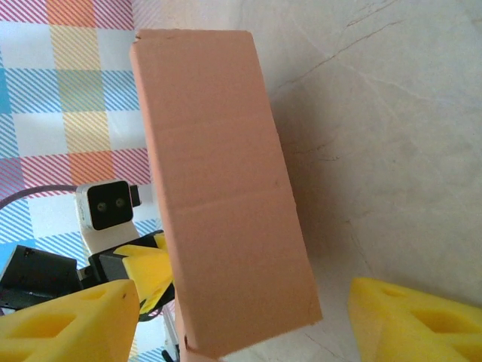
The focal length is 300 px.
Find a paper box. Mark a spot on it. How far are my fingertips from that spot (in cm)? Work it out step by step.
Where the fingertips would meet: at (242, 293), depth ≈ 9.3 cm
Paper box: at (246, 286), depth ≈ 8.7 cm
Forward = object depth - fingertip depth = 8.7 - 9.3 = -0.6 cm
Right of the fingertips ≈ 0.1 cm
Down from the fingertips ≈ -0.4 cm
Straight-line distance = sqrt(forward^2 + right^2 + down^2) = sqrt((-0.6)^2 + 0.1^2 + (-0.4)^2) = 0.7 cm
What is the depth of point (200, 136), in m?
0.093
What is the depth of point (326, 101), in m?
0.112
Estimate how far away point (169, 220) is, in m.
0.087
